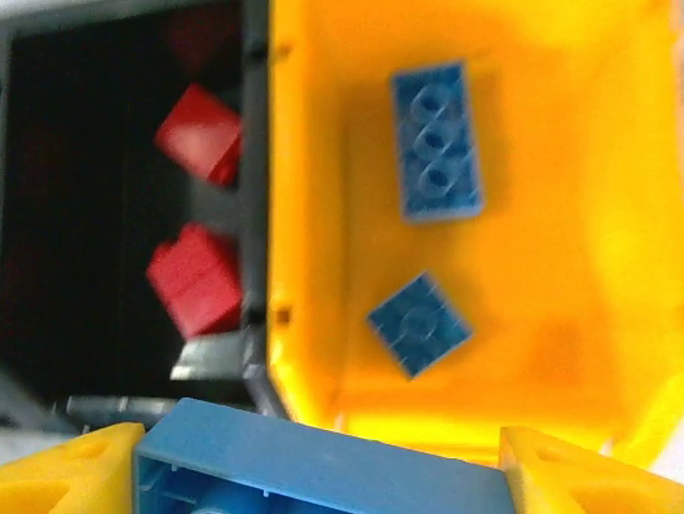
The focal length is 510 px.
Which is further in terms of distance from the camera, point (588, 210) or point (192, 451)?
point (588, 210)

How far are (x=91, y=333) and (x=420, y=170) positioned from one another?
0.170 meters

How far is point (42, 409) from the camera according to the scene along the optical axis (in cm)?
20.8

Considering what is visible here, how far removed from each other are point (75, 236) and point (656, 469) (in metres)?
0.265

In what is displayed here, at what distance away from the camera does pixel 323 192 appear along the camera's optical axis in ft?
0.628

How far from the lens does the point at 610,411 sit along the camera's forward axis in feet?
0.566

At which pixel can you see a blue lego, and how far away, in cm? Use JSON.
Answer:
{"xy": [325, 484], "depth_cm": 8.4}

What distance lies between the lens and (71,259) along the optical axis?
0.741 feet

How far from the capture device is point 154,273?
0.727 feet

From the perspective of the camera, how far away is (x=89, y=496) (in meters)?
0.070

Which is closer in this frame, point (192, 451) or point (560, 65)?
point (192, 451)

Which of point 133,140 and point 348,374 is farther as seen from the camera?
point 133,140

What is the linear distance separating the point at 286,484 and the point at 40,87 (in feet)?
0.680

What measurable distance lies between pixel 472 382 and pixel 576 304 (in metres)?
0.053

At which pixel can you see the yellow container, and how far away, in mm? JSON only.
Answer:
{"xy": [576, 335], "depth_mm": 214}

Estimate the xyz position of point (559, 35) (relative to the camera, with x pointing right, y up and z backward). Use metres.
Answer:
(0.088, 0.090, -0.210)

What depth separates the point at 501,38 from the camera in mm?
212

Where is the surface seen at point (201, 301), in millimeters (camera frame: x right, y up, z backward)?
(-61, -19, -215)

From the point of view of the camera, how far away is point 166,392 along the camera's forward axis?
249 mm
